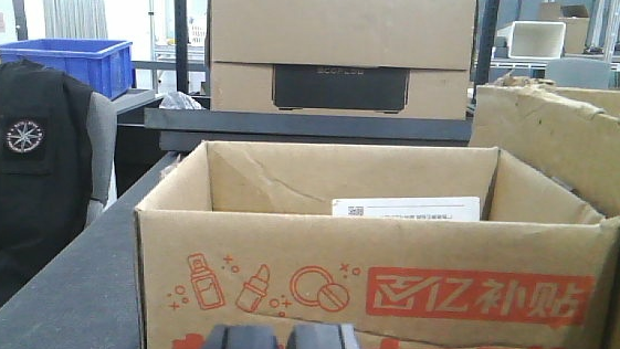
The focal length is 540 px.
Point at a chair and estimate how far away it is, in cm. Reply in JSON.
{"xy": [20, 175], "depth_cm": 119.4}
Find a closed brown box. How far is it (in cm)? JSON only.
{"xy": [342, 53], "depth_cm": 89.8}
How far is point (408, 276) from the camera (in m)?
0.23
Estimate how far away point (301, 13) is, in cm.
87.9
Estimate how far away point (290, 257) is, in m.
0.23
